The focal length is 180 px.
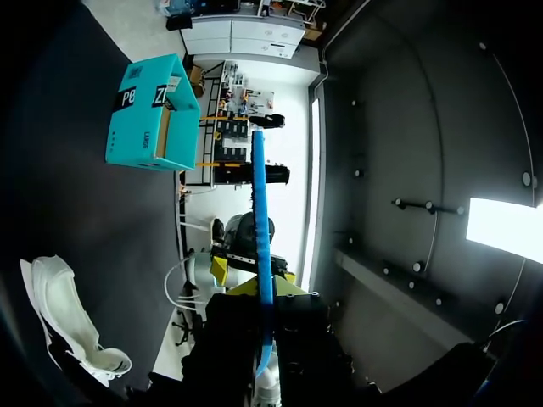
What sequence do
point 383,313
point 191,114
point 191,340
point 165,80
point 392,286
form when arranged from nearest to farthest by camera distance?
point 165,80, point 191,114, point 392,286, point 383,313, point 191,340

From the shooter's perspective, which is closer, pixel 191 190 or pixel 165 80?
pixel 165 80

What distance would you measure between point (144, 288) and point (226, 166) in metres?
2.098

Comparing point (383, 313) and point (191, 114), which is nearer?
point (191, 114)

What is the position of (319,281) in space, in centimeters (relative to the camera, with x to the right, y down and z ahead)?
(102.4, 150.7, 338.8)

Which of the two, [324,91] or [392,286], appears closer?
[392,286]

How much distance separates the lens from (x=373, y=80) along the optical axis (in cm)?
214.9

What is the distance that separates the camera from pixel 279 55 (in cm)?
228.2

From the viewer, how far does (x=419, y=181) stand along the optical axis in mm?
1688

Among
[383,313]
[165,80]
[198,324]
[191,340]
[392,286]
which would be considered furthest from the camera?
[191,340]

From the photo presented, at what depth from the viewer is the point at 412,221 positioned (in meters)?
1.817

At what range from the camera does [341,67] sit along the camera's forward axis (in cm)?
250.1

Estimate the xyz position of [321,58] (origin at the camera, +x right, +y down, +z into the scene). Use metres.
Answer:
(1.030, -3.012, 2.542)

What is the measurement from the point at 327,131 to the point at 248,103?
62.96 inches

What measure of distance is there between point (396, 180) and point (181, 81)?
2725mm

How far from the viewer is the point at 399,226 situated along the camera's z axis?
6.823 ft

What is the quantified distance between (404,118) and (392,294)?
7.888ft

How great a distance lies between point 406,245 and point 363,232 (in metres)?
1.060

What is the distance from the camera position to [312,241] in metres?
3.255

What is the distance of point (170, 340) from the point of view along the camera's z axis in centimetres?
187.8

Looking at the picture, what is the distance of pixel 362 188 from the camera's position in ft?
9.742

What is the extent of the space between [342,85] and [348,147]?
55.29 inches

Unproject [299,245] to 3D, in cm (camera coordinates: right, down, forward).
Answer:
(59.5, 76.0, 356.2)
